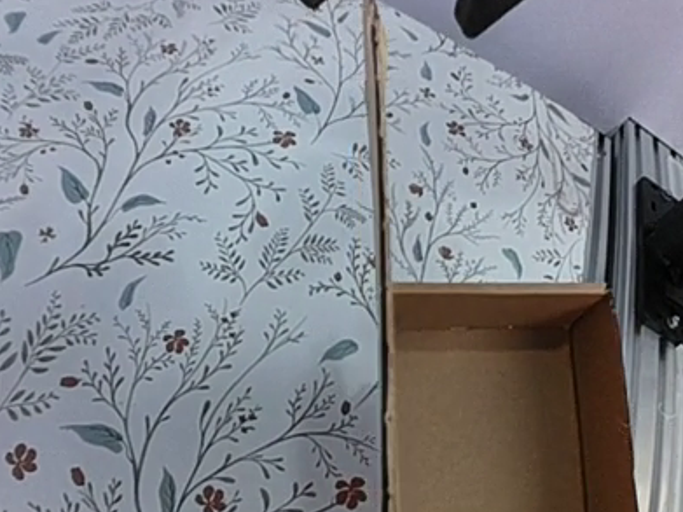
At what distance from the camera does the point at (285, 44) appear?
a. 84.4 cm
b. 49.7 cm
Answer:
b
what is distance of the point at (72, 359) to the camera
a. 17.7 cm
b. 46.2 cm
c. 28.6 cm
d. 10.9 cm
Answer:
c
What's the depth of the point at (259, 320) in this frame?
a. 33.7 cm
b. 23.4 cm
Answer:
a
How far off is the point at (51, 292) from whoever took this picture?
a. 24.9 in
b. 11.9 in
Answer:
b
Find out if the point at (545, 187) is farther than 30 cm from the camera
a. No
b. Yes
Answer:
b
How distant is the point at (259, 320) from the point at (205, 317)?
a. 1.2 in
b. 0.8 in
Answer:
a
